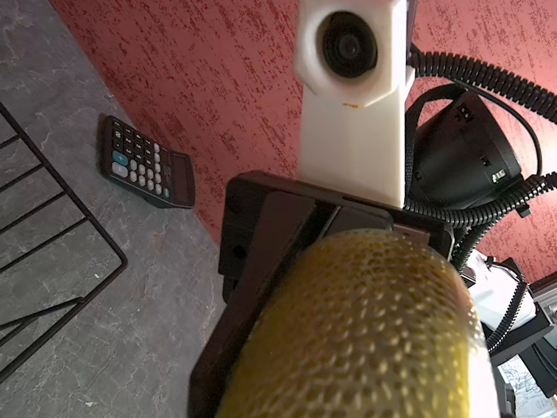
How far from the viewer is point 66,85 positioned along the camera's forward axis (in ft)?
2.03

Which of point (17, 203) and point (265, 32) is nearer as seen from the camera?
point (17, 203)

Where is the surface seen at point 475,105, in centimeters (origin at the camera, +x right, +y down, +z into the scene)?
(11.0, -5.4, 19.3)

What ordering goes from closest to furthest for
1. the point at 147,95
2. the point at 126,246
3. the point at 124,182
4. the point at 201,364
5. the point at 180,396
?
the point at 201,364, the point at 180,396, the point at 126,246, the point at 124,182, the point at 147,95

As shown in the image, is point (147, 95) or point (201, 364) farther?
point (147, 95)

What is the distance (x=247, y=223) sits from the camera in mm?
163

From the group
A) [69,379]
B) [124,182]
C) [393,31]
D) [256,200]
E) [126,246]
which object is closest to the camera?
[393,31]

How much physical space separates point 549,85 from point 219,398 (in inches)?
31.46

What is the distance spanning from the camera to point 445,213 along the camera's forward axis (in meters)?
0.20

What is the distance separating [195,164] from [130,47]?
0.707ft

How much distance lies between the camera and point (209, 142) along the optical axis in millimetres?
779

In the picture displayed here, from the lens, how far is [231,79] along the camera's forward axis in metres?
0.73

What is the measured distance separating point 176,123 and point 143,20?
6.59 inches

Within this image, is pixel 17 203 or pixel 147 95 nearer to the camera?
pixel 17 203

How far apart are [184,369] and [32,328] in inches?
7.66

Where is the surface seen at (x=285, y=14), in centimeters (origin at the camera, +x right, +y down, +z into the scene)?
(2.0, -31.7, 68.0)

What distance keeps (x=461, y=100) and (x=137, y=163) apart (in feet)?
1.77

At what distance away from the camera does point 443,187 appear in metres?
0.20

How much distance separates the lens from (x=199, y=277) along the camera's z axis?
0.67 m

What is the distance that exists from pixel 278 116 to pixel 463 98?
1.831 feet

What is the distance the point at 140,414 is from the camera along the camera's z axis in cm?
45.5

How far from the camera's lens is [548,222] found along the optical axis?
0.71 meters

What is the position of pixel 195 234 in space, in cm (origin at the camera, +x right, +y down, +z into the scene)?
(-14.1, 4.6, 72.5)
